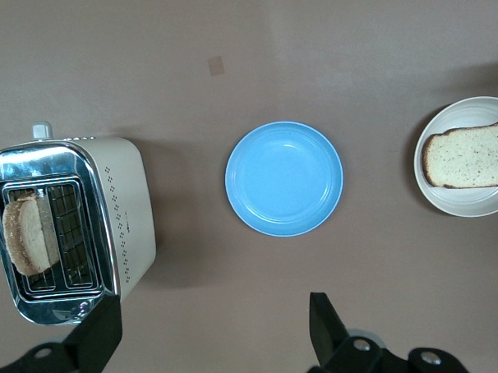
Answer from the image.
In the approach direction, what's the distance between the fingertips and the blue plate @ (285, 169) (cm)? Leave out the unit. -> 39.5
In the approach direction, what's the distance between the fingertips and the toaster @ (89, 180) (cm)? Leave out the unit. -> 23.6
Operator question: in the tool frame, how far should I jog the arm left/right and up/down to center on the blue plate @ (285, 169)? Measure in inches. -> right by 3.7, then up by 1.8
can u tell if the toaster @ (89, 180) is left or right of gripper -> left
